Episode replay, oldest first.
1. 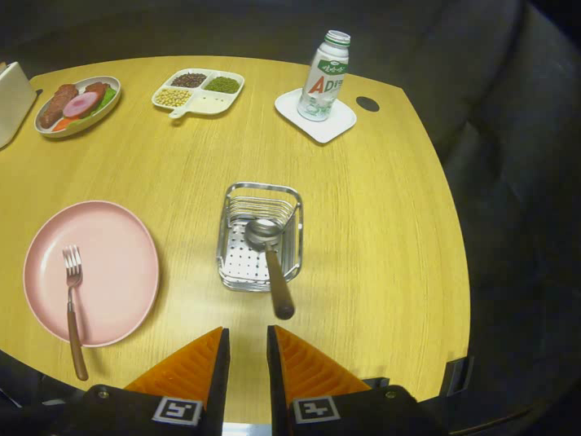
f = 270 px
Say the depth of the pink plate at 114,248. around 28.5 cm
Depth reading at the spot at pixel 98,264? around 27.0 cm
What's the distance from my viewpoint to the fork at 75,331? around 19.7 cm
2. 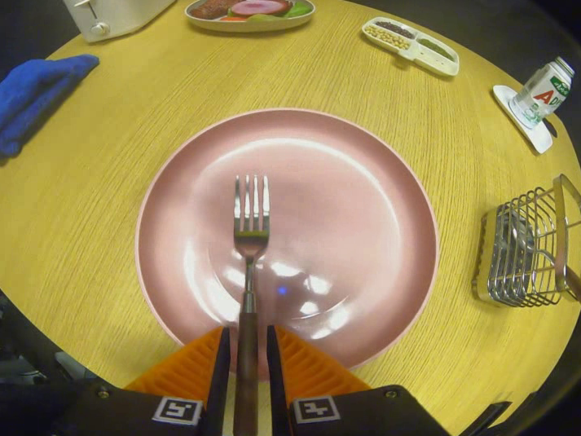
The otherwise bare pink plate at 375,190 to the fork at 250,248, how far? around 10.8 cm
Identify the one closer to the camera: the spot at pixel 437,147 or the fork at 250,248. the fork at 250,248
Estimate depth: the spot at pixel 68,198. around 17.7 cm
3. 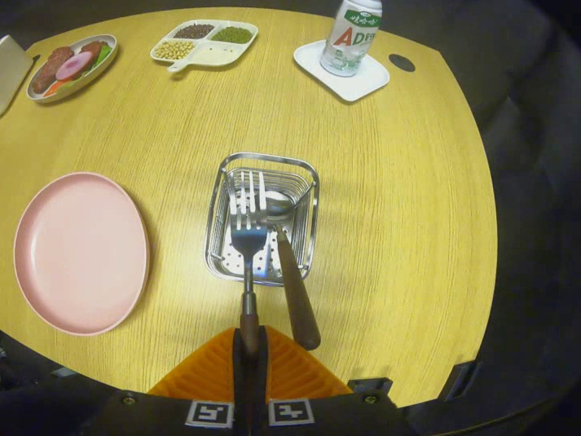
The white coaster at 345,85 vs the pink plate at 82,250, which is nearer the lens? the pink plate
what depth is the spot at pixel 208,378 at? around 8.4 cm
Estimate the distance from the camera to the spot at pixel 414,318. around 29.0 cm
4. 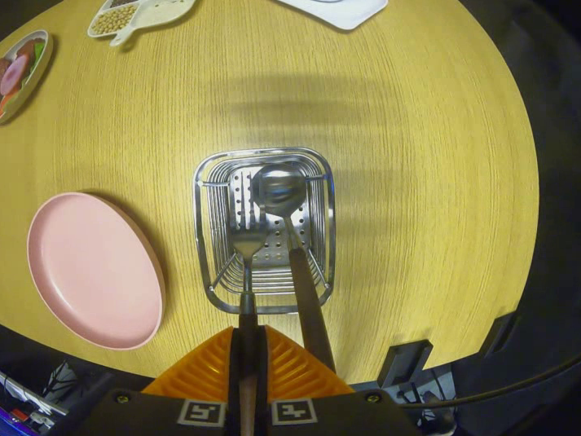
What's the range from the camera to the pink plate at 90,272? around 24.7 cm
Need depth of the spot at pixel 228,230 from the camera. around 25.2 cm
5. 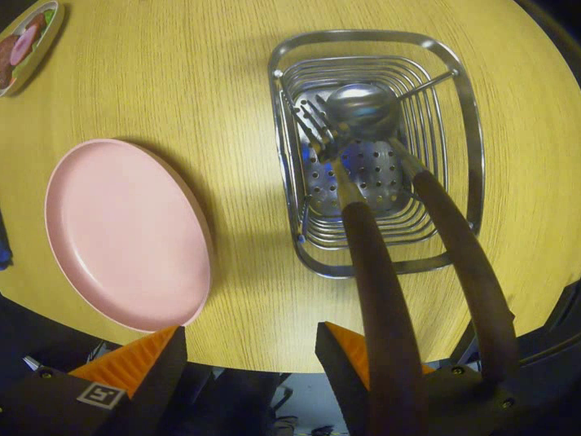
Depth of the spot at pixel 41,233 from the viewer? around 25.7 cm
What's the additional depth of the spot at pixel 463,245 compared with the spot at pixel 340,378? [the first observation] around 33.0 cm
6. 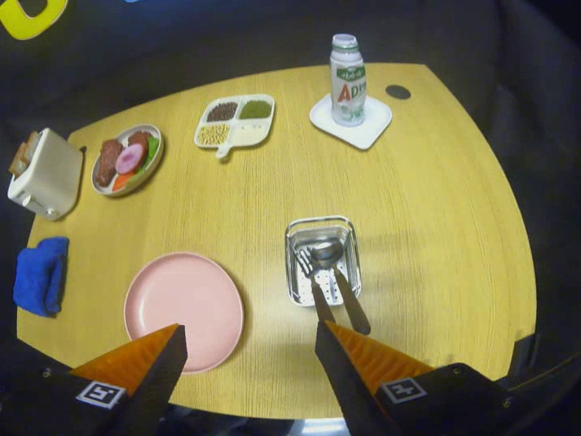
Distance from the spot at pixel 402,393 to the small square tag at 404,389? around 0.2 cm
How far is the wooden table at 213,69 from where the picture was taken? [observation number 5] around 19.0 cm
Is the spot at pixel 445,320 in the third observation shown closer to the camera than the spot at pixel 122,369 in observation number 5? no
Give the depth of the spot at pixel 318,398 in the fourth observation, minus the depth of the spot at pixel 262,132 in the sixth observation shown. -46.0 cm
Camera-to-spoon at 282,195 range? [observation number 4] around 23.7 cm
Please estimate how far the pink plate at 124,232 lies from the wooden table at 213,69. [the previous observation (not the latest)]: around 20.3 cm
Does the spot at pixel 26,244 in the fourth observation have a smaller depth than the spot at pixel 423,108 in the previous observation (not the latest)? no
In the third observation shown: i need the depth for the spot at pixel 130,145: around 29.4 cm
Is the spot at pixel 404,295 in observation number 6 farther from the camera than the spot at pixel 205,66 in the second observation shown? yes
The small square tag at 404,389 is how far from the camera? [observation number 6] around 6.9 cm
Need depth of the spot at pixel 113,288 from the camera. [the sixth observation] around 40.3 cm
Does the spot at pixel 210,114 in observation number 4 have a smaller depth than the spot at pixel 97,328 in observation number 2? no
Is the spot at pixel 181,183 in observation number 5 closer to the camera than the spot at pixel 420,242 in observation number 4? yes
